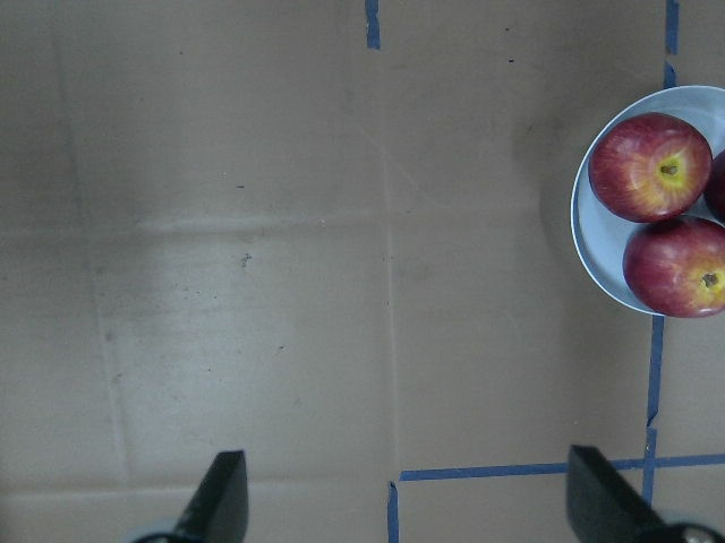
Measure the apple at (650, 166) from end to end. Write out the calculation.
True span ≈ 7.6 cm
Opposite edges: (612, 128), (689, 206)
Apparent span = √((689 − 612)² + (206 − 128)²) = 110 px
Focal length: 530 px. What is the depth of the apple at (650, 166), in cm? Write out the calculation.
Distance from the camera = focal length × true span / apparent span = 530 × 7.6 / 110 = 36.6 cm
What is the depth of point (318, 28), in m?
0.41
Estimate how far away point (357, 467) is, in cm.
48.0
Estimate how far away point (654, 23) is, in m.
0.41
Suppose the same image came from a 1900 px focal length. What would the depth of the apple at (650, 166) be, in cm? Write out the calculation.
Distance from the camera = focal length × true span / apparent span = 1900 × 7.6 / 110 = 131.3 cm
